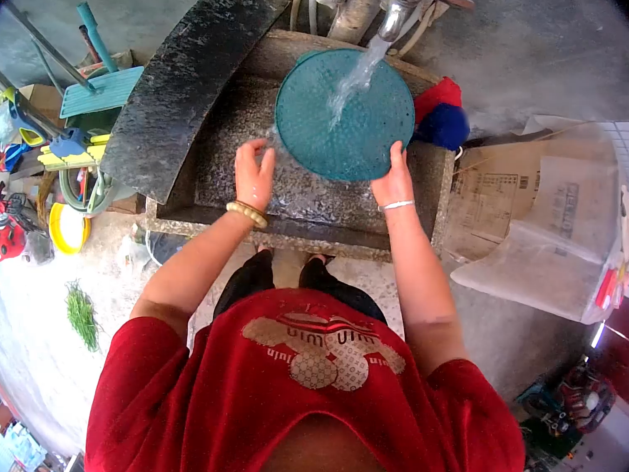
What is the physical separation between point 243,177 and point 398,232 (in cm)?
27.0

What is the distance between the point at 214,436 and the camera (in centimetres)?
12.1

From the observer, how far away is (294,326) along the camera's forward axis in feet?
0.89

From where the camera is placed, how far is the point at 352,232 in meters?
0.71

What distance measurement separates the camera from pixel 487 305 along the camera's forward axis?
131.9cm

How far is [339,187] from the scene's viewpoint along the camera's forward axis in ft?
2.25

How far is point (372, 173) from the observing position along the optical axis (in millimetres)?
449

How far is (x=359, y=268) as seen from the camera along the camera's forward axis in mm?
1306

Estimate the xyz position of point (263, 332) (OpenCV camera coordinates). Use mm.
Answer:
(-51, 97, 241)

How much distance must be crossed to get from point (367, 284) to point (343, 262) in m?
0.20

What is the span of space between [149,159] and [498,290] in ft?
3.43

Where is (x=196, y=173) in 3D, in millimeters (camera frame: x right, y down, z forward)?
(-315, -170, 617)

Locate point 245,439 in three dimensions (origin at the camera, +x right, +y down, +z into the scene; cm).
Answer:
(-4.5, 13.4, 12.4)

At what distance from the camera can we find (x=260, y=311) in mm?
286

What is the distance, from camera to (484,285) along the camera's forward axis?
30.27 inches

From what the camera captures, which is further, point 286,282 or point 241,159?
point 286,282

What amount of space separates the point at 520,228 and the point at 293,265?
1.06 meters

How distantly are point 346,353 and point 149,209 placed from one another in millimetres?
437

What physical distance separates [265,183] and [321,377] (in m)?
0.29
